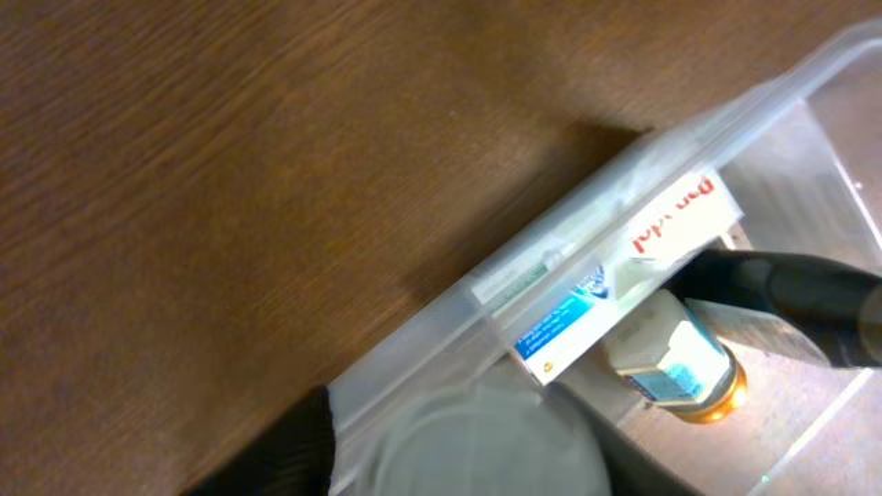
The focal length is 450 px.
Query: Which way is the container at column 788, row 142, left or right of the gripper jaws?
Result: Going by the photo, right.
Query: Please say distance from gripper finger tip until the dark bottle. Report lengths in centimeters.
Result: Estimated at 15.4 centimetres.
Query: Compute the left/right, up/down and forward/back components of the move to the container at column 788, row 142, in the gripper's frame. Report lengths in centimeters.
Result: It's 13.7 centimetres right, 3.3 centimetres up and 10.6 centimetres forward.
